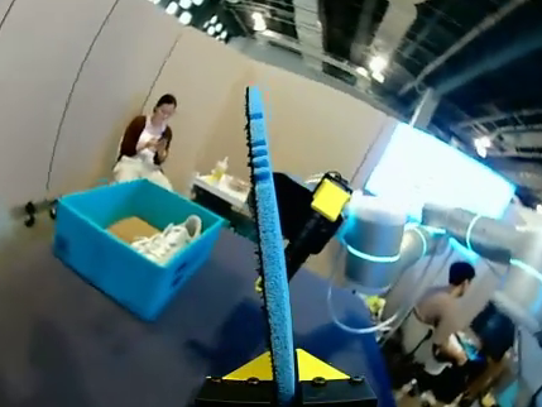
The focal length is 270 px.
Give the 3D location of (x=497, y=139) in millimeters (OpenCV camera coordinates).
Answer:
(5275, -1832, 4567)

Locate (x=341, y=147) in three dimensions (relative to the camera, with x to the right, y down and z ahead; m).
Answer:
(0.619, -0.516, 2.301)

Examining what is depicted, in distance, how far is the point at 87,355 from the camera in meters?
0.307

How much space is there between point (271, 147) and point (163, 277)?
2.207 m

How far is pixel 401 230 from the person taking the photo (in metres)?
0.439

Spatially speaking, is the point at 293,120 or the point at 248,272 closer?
the point at 248,272

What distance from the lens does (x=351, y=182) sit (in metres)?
2.282

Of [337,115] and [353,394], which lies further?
[337,115]

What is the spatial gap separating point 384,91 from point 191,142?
540.8 centimetres

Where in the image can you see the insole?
(271,293)

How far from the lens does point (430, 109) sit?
5.033m

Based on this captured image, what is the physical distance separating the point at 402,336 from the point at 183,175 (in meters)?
2.681

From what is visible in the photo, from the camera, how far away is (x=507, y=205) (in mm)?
1284

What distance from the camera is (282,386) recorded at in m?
0.070

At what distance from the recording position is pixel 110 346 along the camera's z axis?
351mm

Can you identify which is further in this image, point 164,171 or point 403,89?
point 403,89

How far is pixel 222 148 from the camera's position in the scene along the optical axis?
272.1 centimetres

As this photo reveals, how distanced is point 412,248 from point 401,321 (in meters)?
1.717
